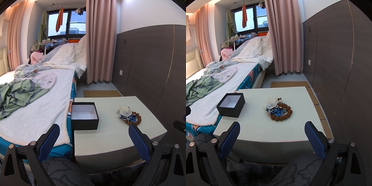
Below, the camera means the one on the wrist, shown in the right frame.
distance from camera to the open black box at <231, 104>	17 inches.
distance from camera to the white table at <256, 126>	12 inches.
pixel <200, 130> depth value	10 inches.
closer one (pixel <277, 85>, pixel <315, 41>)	Pixel <315, 41>.
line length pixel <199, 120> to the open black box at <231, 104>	9 inches.
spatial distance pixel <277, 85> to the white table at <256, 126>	50 inches.
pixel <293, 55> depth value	67 inches.
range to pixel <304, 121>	13 inches.
